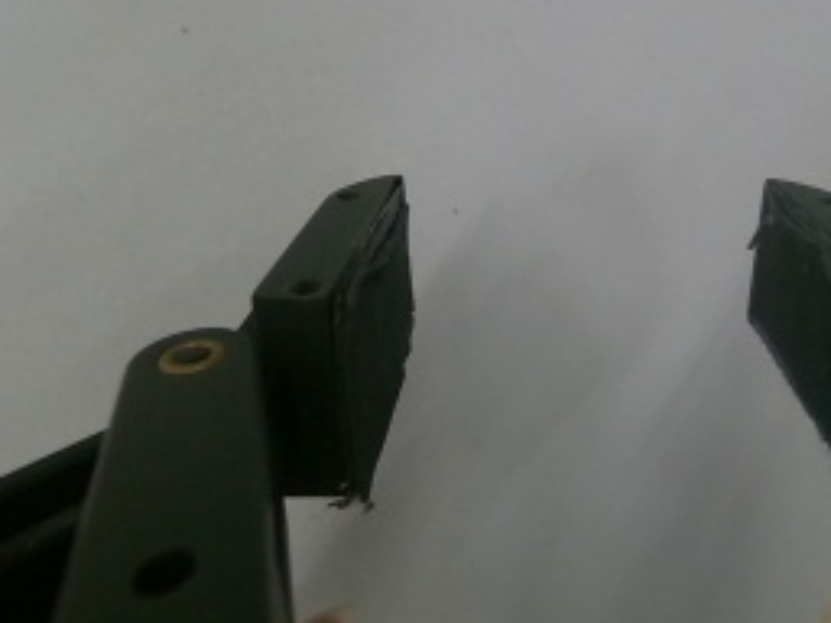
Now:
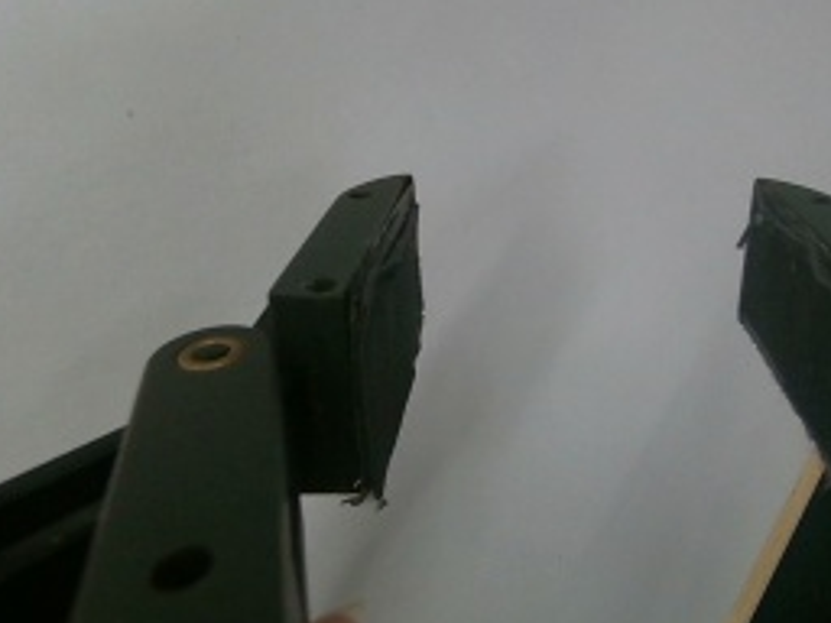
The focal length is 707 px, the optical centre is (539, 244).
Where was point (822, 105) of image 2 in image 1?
out of view
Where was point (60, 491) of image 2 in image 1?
on the gripper
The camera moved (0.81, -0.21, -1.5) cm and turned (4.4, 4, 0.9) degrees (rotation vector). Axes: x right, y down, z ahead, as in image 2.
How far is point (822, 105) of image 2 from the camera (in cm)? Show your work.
Match in image 1: out of view, so can't triangulate
Depth: about 18.4 cm
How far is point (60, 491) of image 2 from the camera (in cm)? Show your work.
Match in image 1: it moves with the camera, so can't triangulate
Depth: about 7.0 cm
